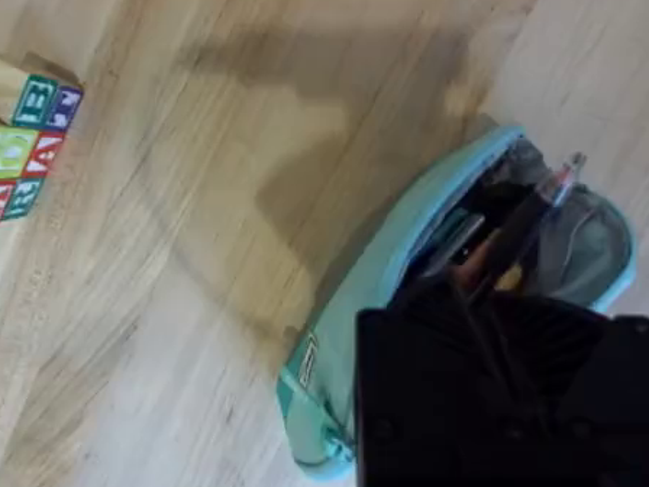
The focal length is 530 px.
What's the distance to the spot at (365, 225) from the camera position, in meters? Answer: I'd say 0.343 m.
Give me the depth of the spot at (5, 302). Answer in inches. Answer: Close to 14.0 in.
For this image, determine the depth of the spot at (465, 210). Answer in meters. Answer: 0.307 m or so.
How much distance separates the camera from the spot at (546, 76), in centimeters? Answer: That's 32.8 cm.
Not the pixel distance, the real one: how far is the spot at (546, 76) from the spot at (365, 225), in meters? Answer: Somewhere around 0.147 m.
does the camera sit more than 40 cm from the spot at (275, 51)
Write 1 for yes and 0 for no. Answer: 0
